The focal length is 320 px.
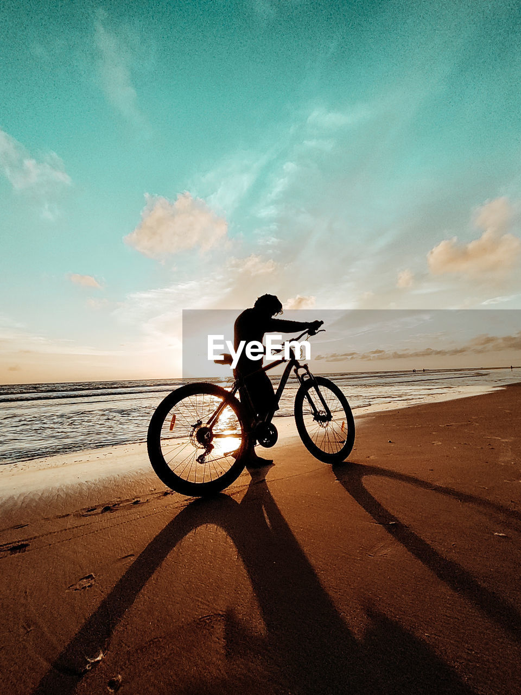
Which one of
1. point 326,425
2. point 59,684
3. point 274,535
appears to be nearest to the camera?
point 59,684

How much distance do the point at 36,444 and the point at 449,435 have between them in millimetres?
6938

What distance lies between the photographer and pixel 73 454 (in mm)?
4898

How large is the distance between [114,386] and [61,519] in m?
38.7

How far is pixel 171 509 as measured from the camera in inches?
104

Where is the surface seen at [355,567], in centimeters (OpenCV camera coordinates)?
(51, 118, 170)

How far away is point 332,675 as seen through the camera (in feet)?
3.53

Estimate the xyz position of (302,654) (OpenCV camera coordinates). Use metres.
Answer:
(0.16, 1.14, 1.17)

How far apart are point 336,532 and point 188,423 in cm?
185

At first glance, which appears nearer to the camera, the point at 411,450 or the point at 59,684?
the point at 59,684

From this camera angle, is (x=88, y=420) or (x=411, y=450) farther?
(x=88, y=420)

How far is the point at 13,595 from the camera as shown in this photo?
161 cm

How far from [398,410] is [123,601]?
8138 mm

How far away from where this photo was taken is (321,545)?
6.39 feet

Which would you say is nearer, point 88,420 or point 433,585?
point 433,585

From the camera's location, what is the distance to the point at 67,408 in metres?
11.9

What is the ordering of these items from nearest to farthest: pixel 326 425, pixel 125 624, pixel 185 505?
pixel 125 624, pixel 185 505, pixel 326 425

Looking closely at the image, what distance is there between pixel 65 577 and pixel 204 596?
836mm

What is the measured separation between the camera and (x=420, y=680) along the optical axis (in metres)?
1.04

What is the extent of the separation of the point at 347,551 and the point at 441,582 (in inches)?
19.5

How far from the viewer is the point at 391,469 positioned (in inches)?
133

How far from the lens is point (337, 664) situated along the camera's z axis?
1.12 meters

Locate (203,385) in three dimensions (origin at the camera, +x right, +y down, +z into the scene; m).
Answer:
(-0.59, 0.39, 3.23)
